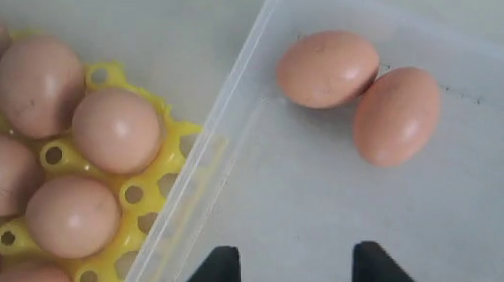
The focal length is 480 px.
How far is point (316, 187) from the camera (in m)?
0.288
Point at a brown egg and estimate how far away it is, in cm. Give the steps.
Location: (328, 68)
Endpoints: (277, 69), (377, 69)
Size in pixels = 377 - 277 = 100 px
Actual size: about 5.5 cm
Depth = focal length * actual size / size in pixels = 480 * 5.5 / 100 = 26.4 cm
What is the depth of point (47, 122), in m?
0.244
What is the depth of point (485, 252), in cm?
27.5
